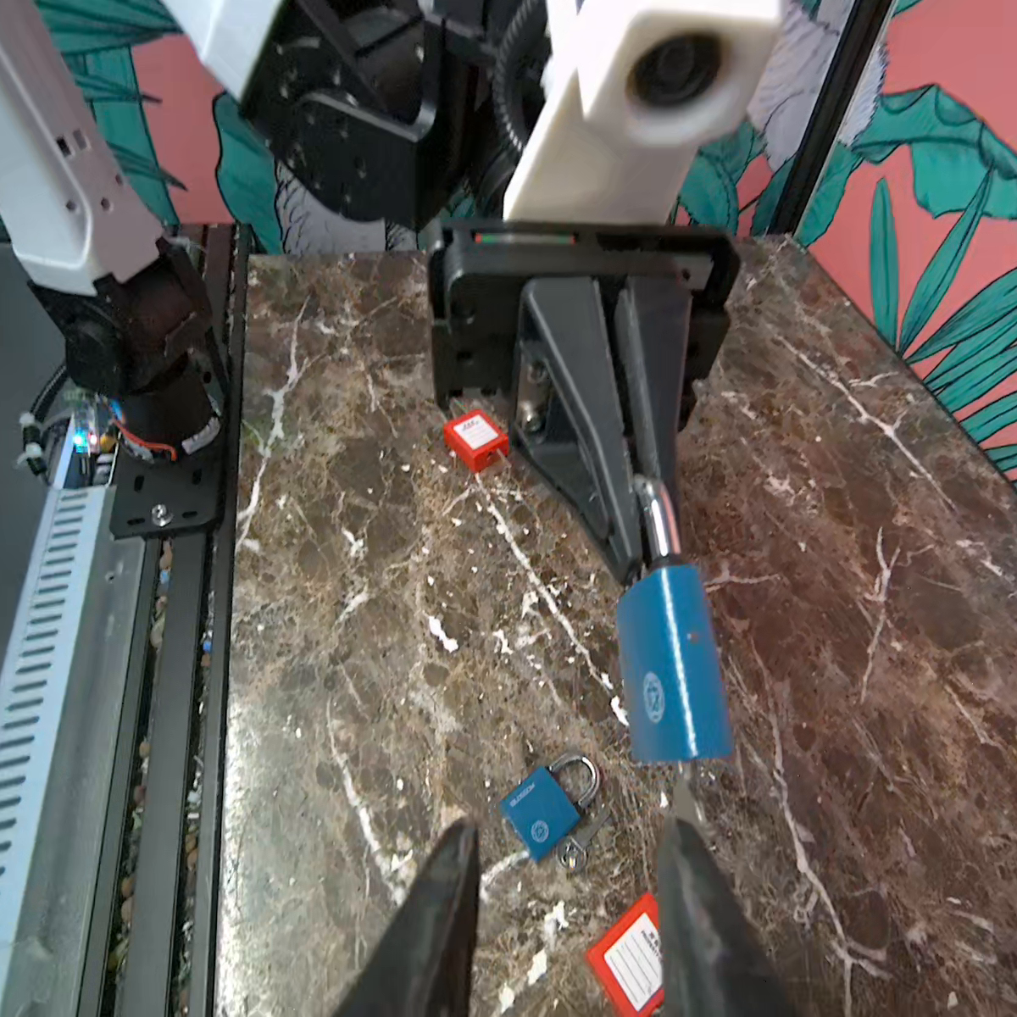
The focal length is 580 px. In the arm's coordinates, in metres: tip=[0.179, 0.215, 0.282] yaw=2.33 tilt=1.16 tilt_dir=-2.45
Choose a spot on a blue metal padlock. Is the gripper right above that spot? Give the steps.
Blue metal padlock: pixel (538, 807)
Going straight down, the gripper lands at: (473, 969)
Error right in the picture ≈ 0.031 m
Error up in the picture ≈ 0.072 m
Picture right, in the arm's axes = (cos(yaw), sin(yaw)) = (cos(2.33), sin(2.33)) = (-0.688, 0.725)
Picture up, in the arm's axes = (-sin(yaw), cos(yaw)) = (-0.725, -0.688)
Move = error right * picture right + error up * picture up = 0.031 * (-0.688, 0.725) + 0.072 * (-0.725, -0.688) = (-0.074, -0.027) m
New position = tip + move = (0.179, 0.215) + (-0.074, -0.027) = (0.105, 0.188) m
Distance to move = sqrt((-0.074)^2 + (-0.027)^2) = 0.079 m
Lined up (within 0.02 m)? 0.079 >= 0.02, so no
